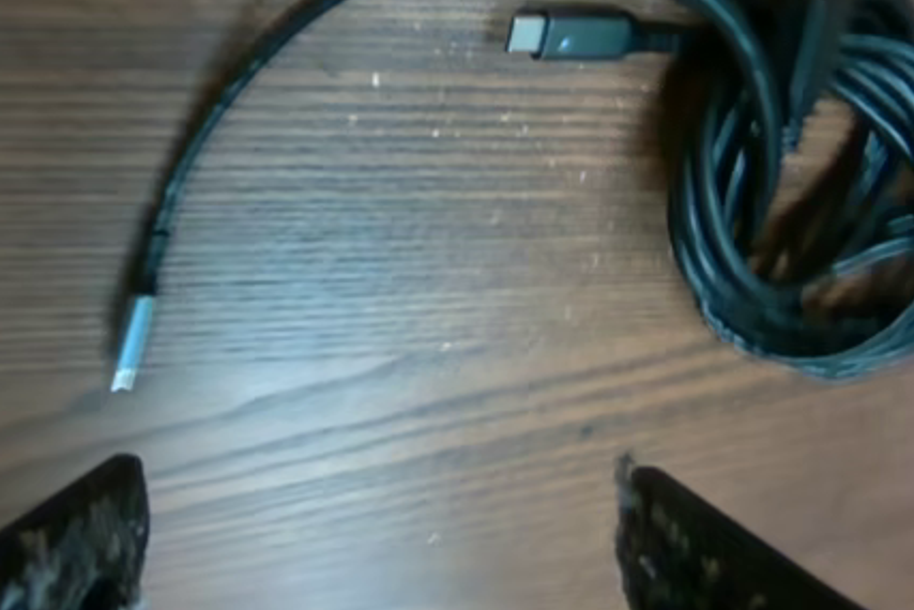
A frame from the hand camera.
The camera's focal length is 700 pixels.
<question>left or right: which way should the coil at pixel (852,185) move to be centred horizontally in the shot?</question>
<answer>left</answer>
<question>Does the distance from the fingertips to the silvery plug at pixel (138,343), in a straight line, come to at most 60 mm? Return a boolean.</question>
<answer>False</answer>
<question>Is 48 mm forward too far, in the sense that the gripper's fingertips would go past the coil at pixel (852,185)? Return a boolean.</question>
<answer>False</answer>
